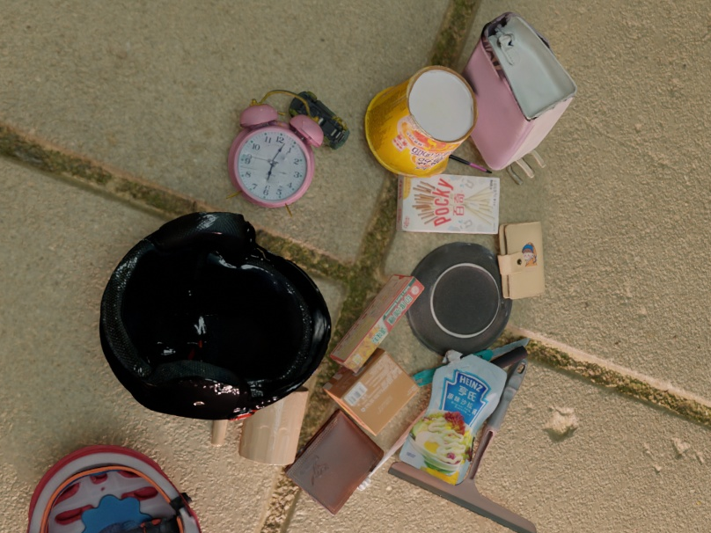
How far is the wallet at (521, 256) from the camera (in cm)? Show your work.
Opposite edges: (517, 223), (521, 298)
Actual span across the view ~ 11.6 cm
Span in the image = sqrt((521 - 517)**2 + (298 - 223)**2) = 75 px
Focal length ~ 810 px
Depth = focal length * actual span / span in the image = 810 * 11.6 / 75 = 125.3 cm
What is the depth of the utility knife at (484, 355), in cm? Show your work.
Opposite edges: (414, 381), (528, 342)
Actual span across the view ~ 18.3 cm
Span in the image = sqrt((528 - 414)**2 + (381 - 342)**2) = 120 px
Depth = focal length * actual span / span in the image = 810 * 18.3 / 120 = 123.5 cm
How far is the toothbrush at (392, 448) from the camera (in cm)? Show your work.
Opposite edges: (424, 412), (359, 490)
Actual span across the view ~ 15.3 cm
Span in the image = sqrt((424 - 359)**2 + (490 - 412)**2) = 102 px
Depth = focal length * actual span / span in the image = 810 * 15.3 / 102 = 121.5 cm
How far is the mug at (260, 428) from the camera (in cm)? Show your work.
Opposite edges: (210, 440), (307, 402)
Actual span across the view ~ 14.3 cm
Span in the image = sqrt((307 - 210)**2 + (440 - 402)**2) = 104 px
Depth = focal length * actual span / span in the image = 810 * 14.3 / 104 = 111.4 cm
